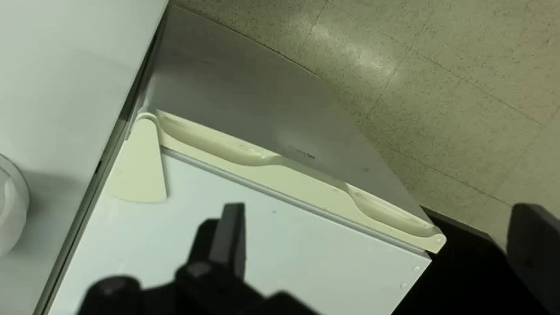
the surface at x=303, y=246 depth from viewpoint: 25.7in
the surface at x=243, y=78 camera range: 36.2in
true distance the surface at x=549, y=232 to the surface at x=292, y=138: 23.3in
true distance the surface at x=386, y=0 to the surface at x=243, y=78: 27.9in
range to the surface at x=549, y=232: 5.4in
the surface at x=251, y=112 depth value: 28.9in
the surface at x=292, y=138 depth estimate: 28.5in
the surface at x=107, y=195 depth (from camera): 22.8in
